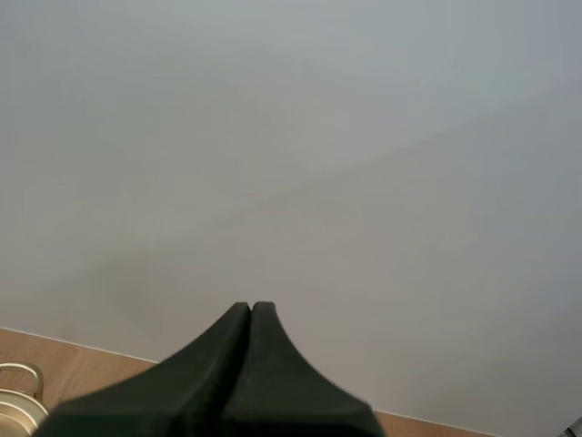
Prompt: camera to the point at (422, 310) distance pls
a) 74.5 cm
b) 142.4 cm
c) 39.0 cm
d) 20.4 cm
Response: c

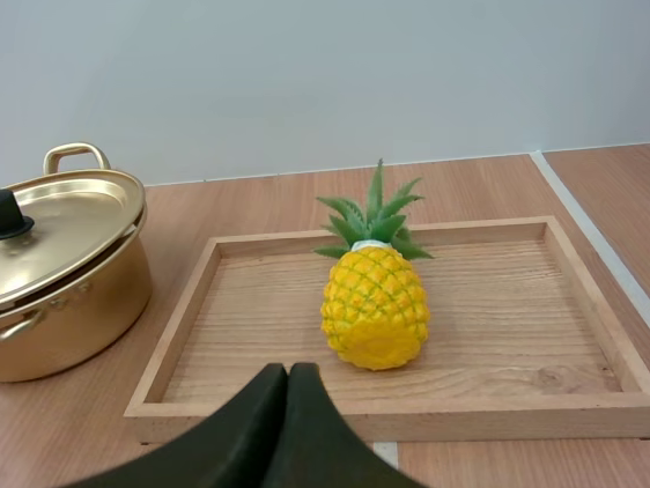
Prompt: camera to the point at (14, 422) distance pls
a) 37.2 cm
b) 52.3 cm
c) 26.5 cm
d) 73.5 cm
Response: c

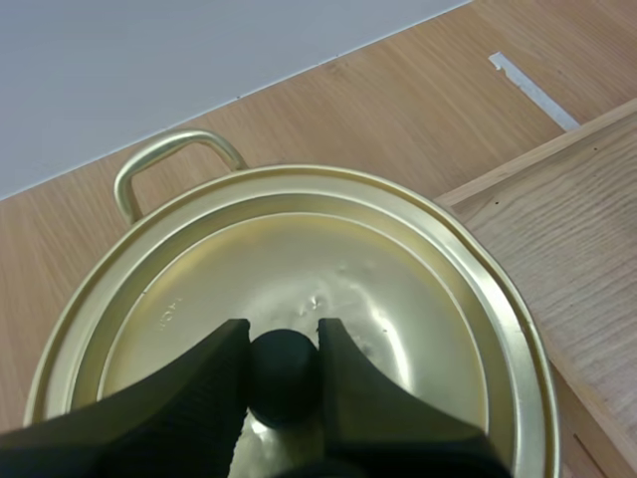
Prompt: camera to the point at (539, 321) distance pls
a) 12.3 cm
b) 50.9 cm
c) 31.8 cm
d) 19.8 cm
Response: d

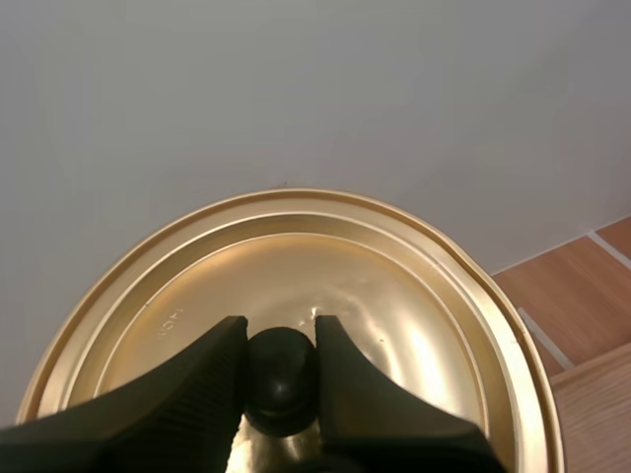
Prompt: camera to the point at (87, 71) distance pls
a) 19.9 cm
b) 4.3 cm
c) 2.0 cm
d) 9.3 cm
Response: a

